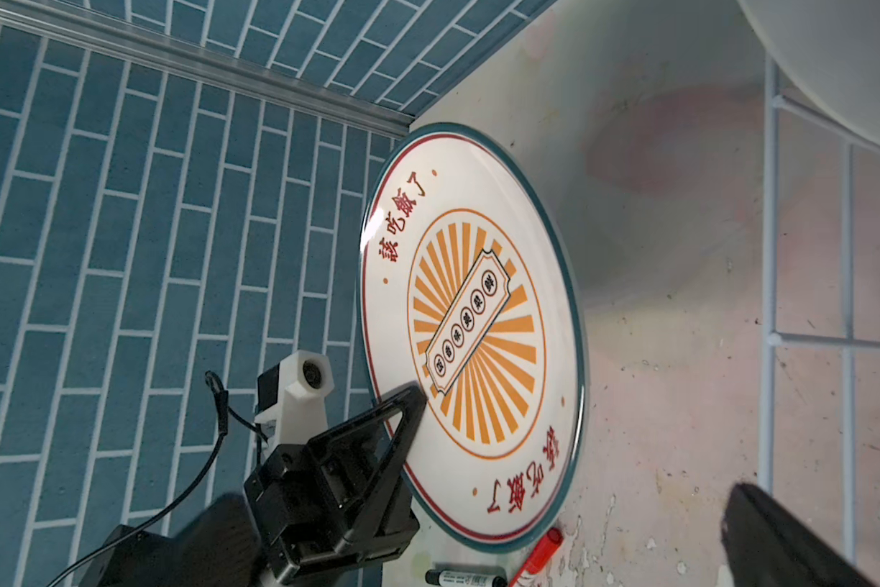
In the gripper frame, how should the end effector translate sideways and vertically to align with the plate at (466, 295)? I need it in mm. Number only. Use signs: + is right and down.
[-5, 58]
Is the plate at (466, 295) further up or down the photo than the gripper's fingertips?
up
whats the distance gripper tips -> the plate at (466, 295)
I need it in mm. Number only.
170
